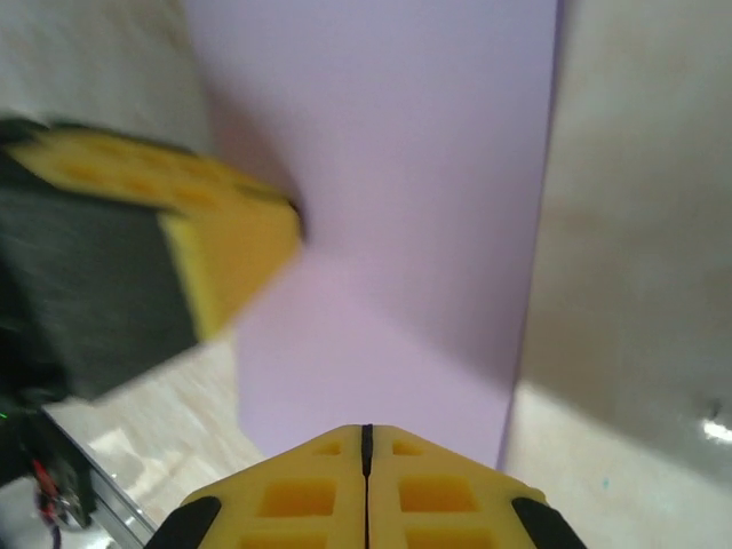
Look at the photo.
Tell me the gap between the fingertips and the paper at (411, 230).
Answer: Approximately 2 inches.
